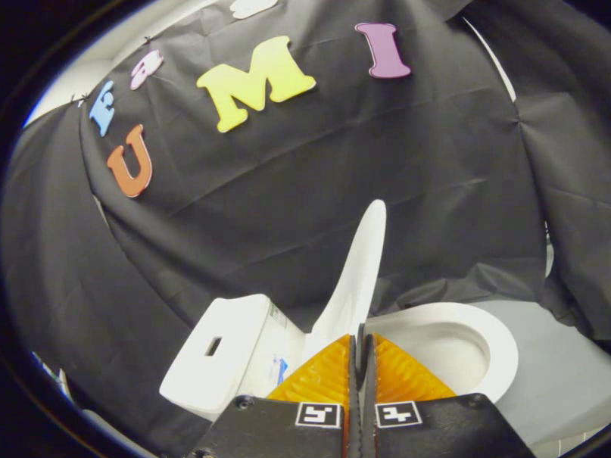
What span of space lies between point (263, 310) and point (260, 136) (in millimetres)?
685

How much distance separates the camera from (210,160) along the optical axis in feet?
3.015

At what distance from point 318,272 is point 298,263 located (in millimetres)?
105

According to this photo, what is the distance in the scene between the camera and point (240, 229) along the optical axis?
3.496 feet

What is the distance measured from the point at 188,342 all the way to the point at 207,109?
35.84 inches

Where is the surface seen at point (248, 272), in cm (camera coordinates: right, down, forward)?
(-29.3, 24.5, 118.9)

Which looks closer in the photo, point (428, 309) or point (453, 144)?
point (428, 309)

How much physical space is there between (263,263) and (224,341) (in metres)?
0.706

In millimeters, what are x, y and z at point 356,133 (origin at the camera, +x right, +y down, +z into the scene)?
(164, -396, 804)

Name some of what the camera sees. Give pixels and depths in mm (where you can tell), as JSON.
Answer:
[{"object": "white tank", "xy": [216, 350], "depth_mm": 418}, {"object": "pale grey floor", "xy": [568, 381]}, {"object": "white toilet lid", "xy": [359, 266]}]

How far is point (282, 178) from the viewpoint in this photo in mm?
925

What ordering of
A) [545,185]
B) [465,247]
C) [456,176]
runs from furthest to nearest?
[465,247] > [456,176] > [545,185]

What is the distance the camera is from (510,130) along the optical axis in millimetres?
591

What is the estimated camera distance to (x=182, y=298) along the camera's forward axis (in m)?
1.292

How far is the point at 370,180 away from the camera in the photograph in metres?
0.885

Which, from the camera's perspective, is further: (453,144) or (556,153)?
(453,144)

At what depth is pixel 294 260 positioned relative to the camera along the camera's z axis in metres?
1.111

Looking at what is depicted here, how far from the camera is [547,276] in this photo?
2.509 ft
